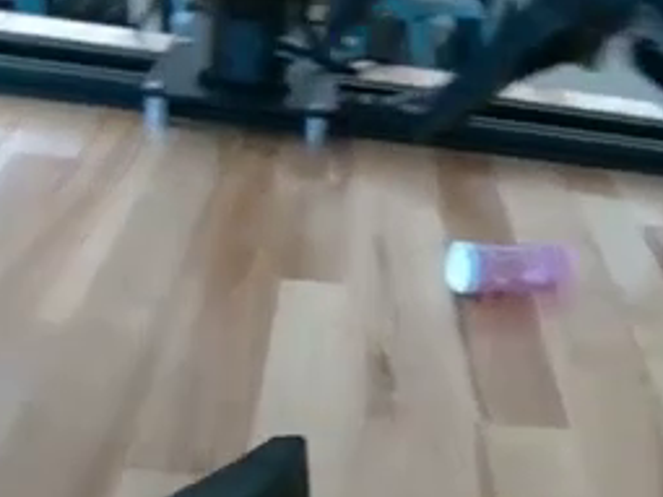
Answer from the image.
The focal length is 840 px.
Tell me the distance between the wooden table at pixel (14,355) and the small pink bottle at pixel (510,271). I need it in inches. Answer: About 9.3 inches.
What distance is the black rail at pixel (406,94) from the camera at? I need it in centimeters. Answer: About 62.0 centimeters.
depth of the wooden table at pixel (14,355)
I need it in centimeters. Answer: About 36.4 centimeters.
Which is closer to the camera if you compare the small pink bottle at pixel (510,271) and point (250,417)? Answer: Point (250,417).
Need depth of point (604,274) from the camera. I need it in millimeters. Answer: About 470 millimeters.
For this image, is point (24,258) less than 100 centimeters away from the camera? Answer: Yes.
